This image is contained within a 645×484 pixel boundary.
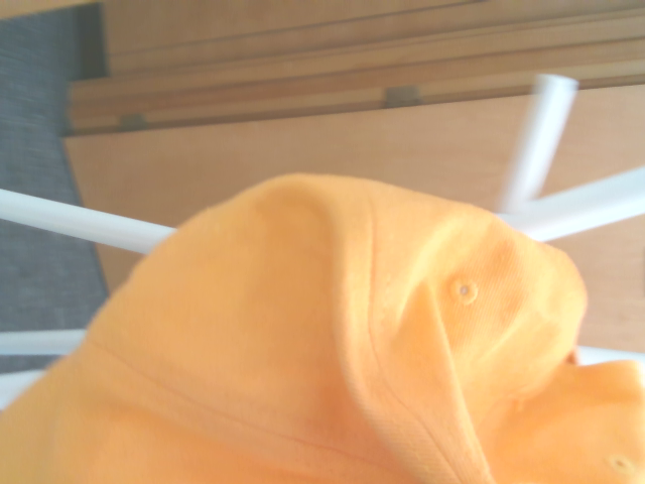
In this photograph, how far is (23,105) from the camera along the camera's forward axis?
1.79 meters

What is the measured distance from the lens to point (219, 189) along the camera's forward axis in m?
1.82

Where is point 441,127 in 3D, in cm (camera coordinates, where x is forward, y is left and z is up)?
(154.9, -29.9, 27.5)

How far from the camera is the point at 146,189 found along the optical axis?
1909 millimetres

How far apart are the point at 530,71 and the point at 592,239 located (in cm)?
43.6

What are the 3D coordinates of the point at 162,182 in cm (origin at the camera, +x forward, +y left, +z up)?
(188.3, 49.5, 16.7)

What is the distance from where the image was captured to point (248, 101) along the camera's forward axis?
1.75 meters

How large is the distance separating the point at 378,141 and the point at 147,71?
0.78 m

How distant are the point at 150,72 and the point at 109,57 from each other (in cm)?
17.0

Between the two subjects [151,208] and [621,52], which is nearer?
[621,52]

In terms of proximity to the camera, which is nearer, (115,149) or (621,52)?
(621,52)

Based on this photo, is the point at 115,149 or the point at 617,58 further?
the point at 115,149

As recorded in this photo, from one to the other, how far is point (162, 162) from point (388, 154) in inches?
27.78

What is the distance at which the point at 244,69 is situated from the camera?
5.750ft

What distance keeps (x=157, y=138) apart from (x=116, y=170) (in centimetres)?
19.2

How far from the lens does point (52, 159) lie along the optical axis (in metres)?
1.90

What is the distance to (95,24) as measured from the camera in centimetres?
195.7

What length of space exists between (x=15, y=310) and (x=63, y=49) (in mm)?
824

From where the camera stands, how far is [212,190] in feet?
6.01

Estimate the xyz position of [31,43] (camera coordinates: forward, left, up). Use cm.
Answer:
(181.0, 85.6, 56.5)

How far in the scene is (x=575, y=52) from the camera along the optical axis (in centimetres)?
144.2
